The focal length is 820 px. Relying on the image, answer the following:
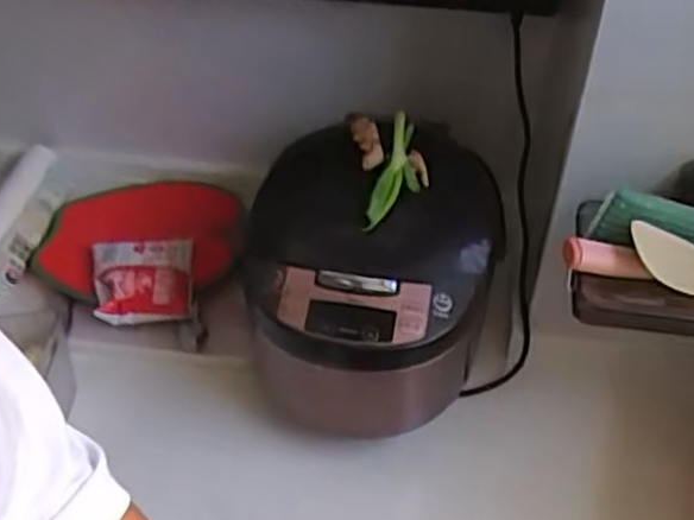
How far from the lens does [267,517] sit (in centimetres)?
80.3

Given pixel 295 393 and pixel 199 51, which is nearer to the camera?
pixel 295 393

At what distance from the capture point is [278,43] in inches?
41.68

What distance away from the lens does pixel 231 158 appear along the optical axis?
1.188 m

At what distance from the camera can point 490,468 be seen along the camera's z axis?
0.867 metres

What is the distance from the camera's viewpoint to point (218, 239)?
1.064 meters

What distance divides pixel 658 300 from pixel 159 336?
1.838 feet

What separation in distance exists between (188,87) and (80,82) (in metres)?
0.171

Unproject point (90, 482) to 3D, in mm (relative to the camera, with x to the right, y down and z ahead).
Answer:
(-129, 112, 418)

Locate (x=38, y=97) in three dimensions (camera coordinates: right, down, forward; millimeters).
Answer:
(-455, -239, 1230)

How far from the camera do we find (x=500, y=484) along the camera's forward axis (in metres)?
0.854

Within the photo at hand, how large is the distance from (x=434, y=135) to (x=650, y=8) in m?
0.359

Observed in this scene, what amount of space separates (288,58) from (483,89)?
0.256 metres

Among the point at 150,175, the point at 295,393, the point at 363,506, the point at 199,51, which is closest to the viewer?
the point at 363,506

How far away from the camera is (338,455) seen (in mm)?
849

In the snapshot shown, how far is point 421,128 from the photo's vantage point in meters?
0.964

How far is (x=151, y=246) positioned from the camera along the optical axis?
102.9cm

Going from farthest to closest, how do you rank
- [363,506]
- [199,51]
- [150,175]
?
[150,175]
[199,51]
[363,506]

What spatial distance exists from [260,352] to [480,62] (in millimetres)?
431

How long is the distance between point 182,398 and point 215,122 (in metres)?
0.424

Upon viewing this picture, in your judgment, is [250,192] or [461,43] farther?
[250,192]

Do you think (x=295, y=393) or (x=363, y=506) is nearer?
(x=363, y=506)

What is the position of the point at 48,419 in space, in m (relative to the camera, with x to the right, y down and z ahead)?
(-0.148, 0.079, 0.412)
